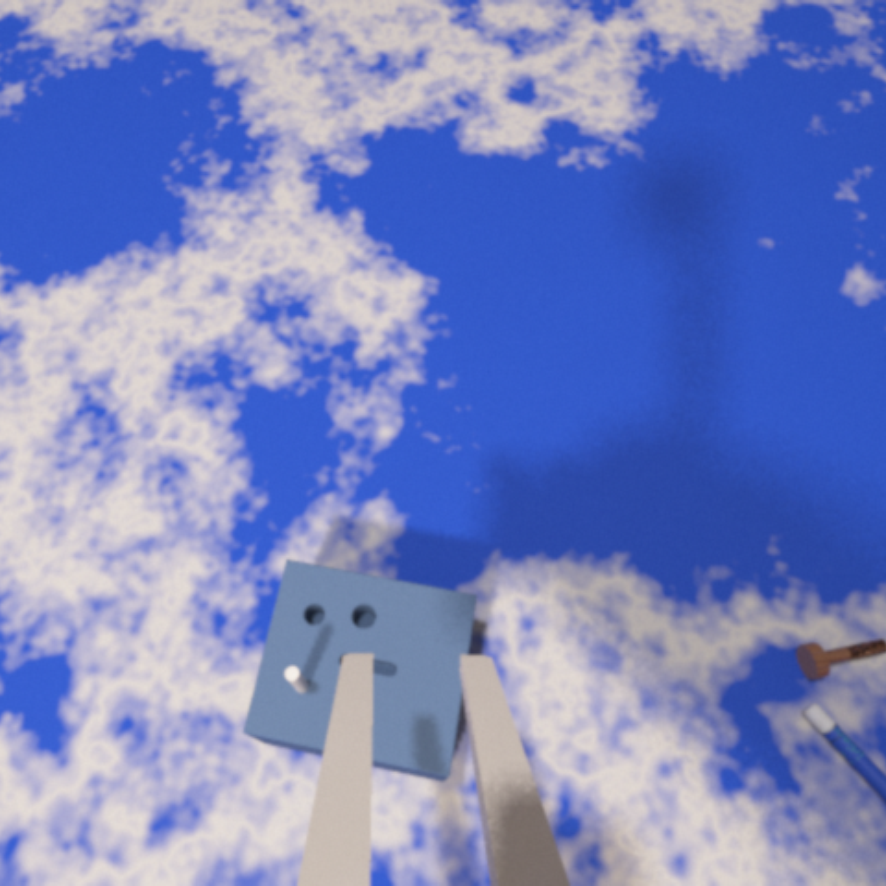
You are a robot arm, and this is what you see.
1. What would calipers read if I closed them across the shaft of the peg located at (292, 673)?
0.2 inches
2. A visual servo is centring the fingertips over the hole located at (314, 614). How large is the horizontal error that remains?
2.0 inches
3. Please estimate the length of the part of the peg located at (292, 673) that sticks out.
1.2 inches
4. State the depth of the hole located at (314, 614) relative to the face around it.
0.6 inches
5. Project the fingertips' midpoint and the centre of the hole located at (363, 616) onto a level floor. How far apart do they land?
1.6 inches
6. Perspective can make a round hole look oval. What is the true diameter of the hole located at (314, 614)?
0.3 inches
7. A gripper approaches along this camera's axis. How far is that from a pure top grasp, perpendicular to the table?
25°
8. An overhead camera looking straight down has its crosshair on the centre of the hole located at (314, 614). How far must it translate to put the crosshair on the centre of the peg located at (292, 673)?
1.0 inches
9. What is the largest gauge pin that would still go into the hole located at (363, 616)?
0.4 inches
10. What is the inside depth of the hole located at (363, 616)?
0.6 inches
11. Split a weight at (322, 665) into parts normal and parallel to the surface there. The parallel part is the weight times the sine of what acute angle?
0°
